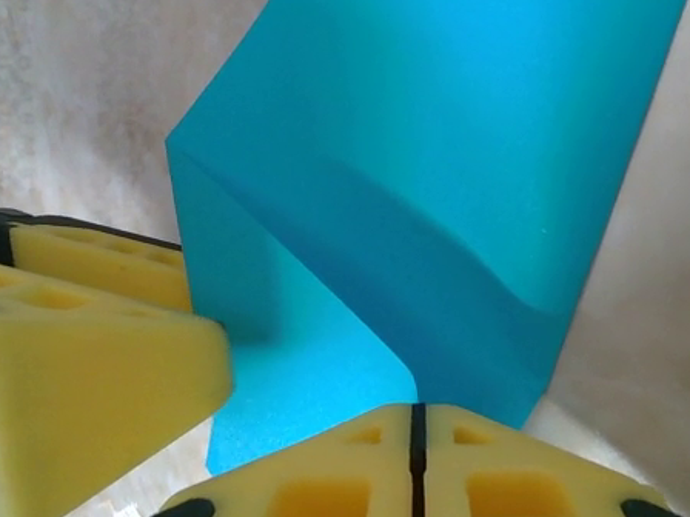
Input: Would you say the teal paper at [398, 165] is less than 2 centimeters from the gripper's fingertips?
Output: no
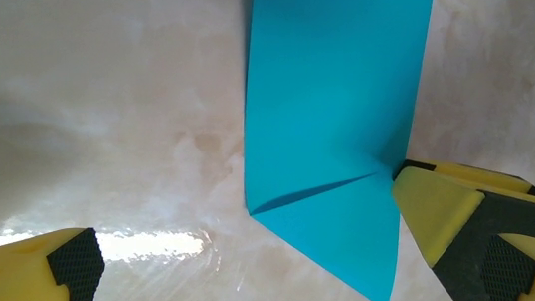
Input: Would you say the paper at [340, 22] is less than 13 centimeters from the gripper's fingertips?
Output: yes
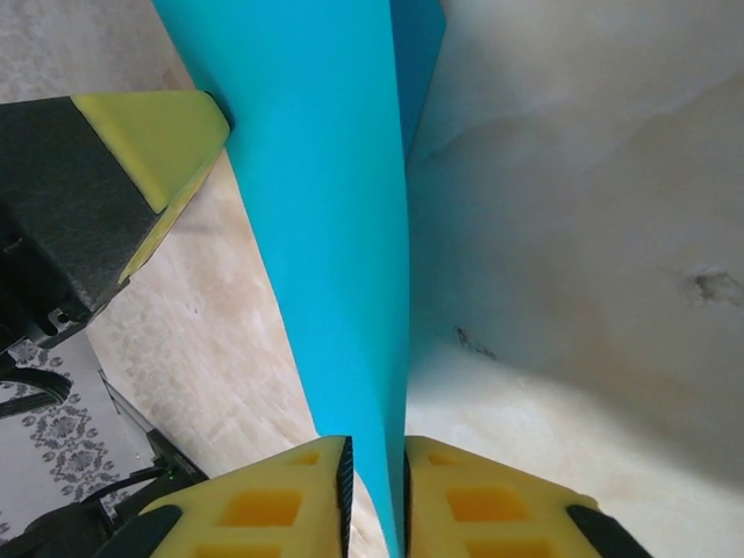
Input: Would you say the teal paper at [300, 72] is less than 20 centimeters from the gripper's fingertips?
Output: yes
